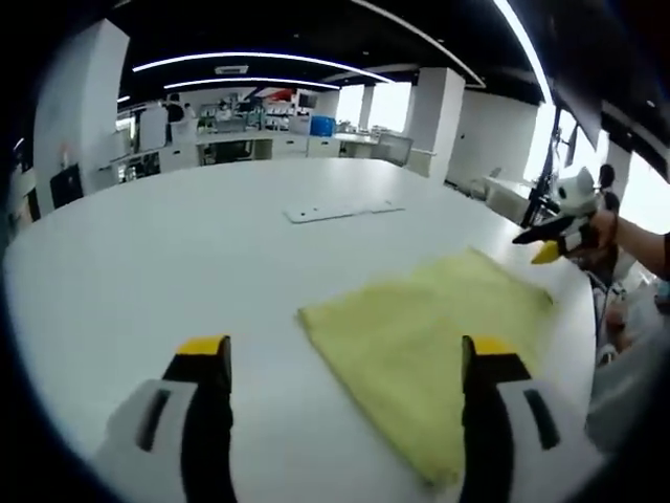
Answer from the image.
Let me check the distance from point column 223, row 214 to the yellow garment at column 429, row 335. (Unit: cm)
About 41.4cm
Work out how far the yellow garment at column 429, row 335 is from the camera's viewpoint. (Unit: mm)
About 210mm
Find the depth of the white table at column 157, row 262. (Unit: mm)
About 242mm
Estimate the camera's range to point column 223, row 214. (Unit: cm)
About 39.5cm
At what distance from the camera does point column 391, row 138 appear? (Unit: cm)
About 263.5cm
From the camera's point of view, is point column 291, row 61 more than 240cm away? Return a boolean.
True
